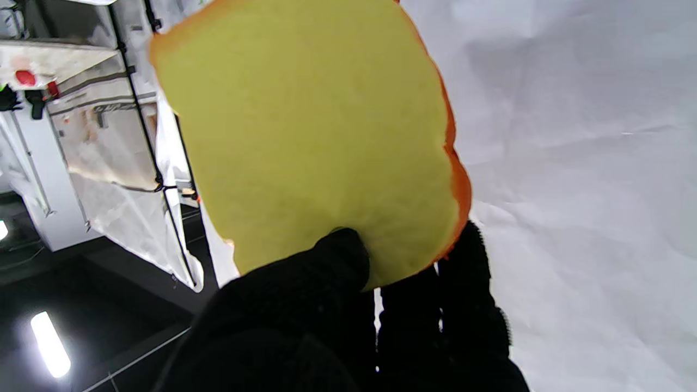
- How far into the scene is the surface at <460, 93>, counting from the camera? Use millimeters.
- Roughly 634 millimeters from the viewpoint.
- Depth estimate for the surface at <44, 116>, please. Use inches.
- Approximately 91.9 inches.
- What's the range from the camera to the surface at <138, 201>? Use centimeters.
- I'd estimate 158.7 centimeters.
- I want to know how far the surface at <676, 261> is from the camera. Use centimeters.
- The camera is 43.8 centimeters from the surface at <676, 261>.
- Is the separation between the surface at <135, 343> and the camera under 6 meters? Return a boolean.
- true
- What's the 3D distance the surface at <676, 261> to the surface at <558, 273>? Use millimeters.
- 151 millimeters
